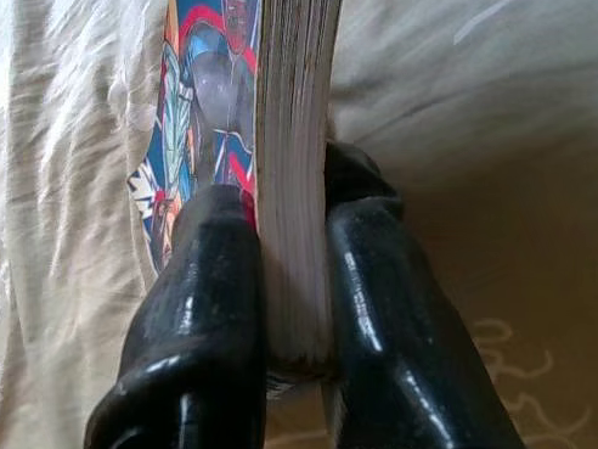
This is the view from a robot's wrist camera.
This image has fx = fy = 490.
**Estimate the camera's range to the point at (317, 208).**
7cm

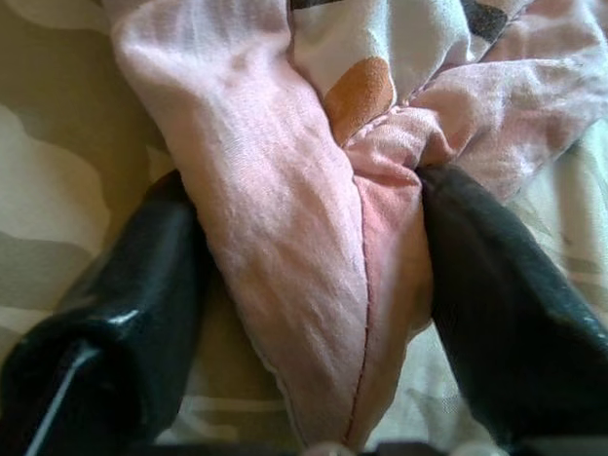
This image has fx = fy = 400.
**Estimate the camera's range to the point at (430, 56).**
10cm

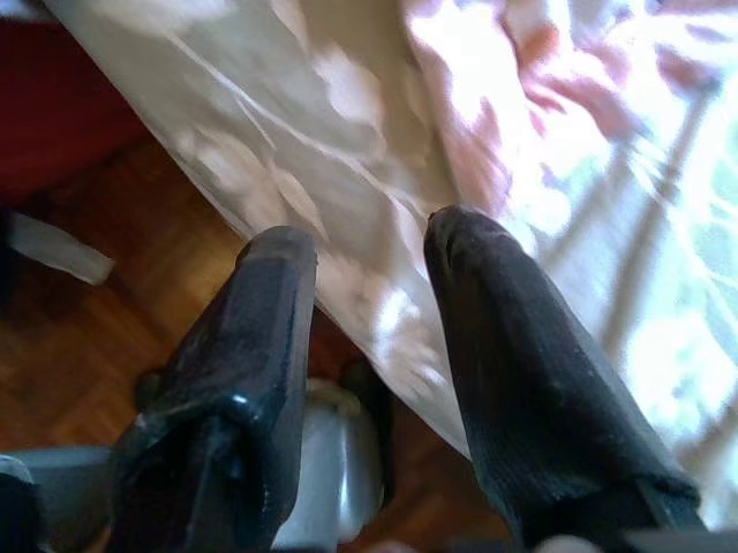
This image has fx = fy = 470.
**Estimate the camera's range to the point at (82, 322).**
87cm

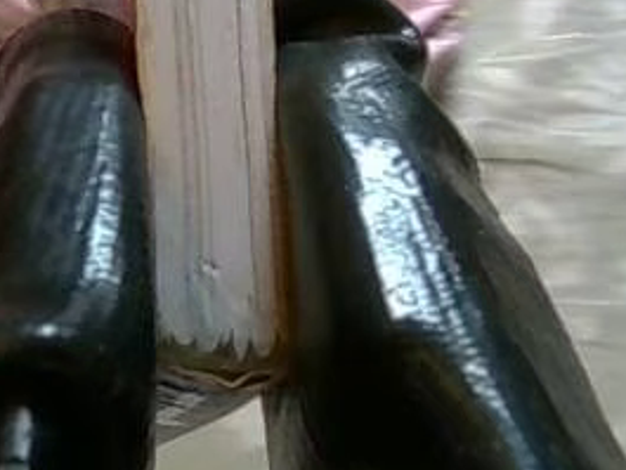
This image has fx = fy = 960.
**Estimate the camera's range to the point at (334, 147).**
6cm

